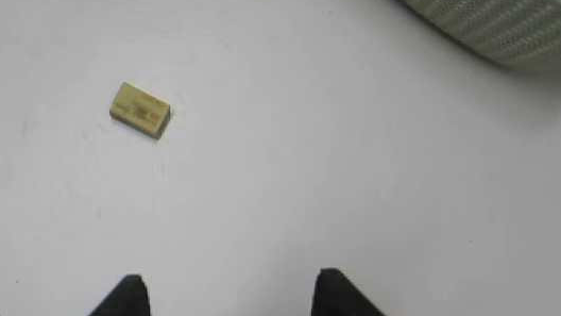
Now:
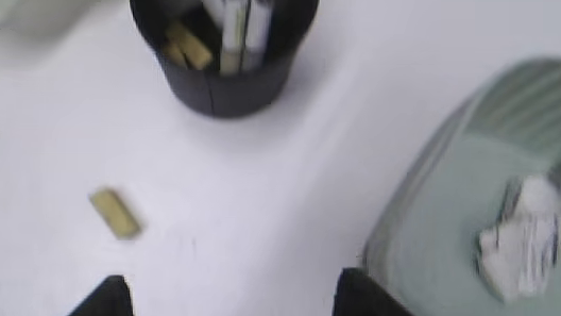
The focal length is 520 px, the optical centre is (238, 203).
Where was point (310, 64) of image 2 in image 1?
out of view
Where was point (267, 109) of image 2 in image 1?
out of view
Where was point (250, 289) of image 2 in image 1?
out of view
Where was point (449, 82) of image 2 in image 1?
out of view
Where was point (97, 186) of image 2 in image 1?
out of view
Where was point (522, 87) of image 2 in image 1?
out of view
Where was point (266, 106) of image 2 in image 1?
out of view
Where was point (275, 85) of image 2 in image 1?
out of view
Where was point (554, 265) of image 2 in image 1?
out of view
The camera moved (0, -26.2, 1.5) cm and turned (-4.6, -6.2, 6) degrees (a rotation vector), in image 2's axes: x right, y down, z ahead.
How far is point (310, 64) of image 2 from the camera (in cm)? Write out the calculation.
In image 1: out of view, so can't triangulate
Depth by eye: about 31.8 cm
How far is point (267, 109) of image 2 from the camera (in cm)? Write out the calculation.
In image 1: out of view, so can't triangulate
Depth by eye: about 31.6 cm
